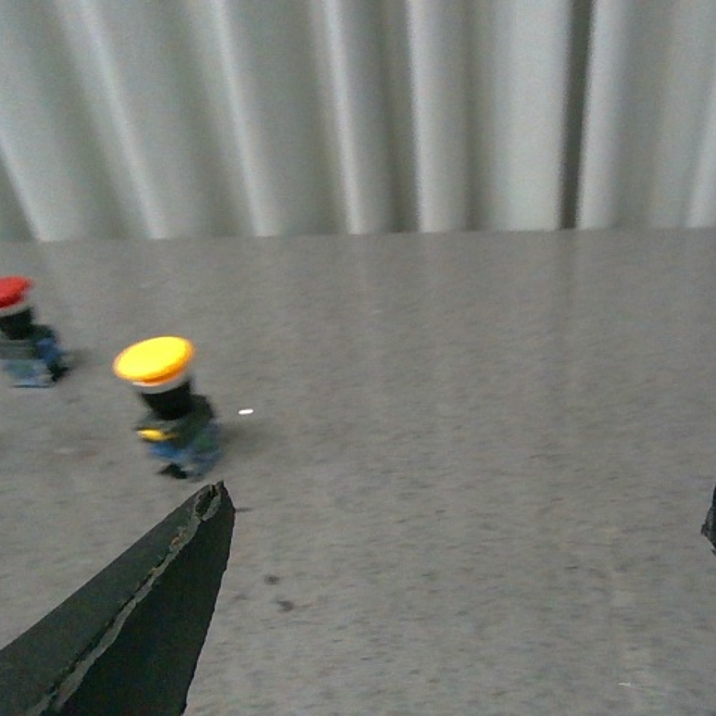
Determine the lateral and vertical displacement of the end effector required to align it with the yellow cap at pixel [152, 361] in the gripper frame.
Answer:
left by 14.1 cm, down by 8.3 cm
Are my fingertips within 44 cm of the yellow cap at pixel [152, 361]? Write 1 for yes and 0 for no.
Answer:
1
